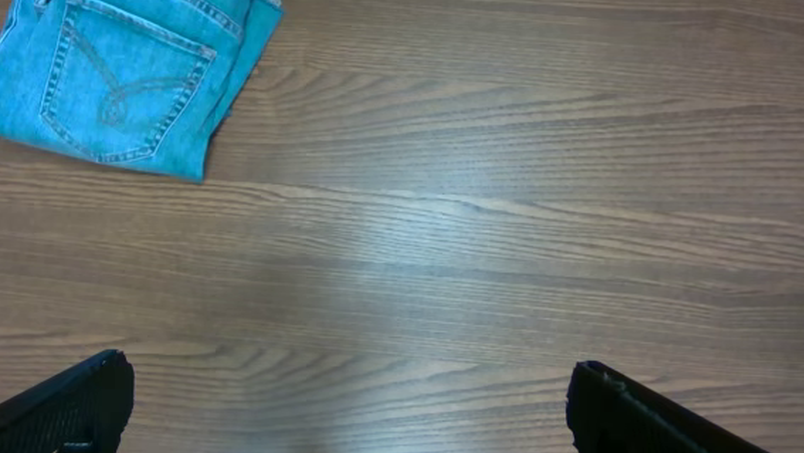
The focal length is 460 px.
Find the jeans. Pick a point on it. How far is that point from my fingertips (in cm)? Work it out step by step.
Where the fingertips would meet: pixel (348, 377), depth ~ 9.5 cm
Jeans: pixel (125, 73), depth ~ 42.1 cm
Forward = object depth - fingertip depth = 42.1 - 9.5 = 32.6 cm
Right of the fingertips ~ -20.8 cm
Down from the fingertips ~ -16.3 cm
Straight-line distance = sqrt(forward**2 + right**2 + down**2) = sqrt(32.6**2 + (-20.8)**2 + (-16.3)**2) = 42.0 cm
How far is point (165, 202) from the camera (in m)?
0.46
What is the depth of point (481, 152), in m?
0.47
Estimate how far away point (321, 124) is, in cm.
47.3
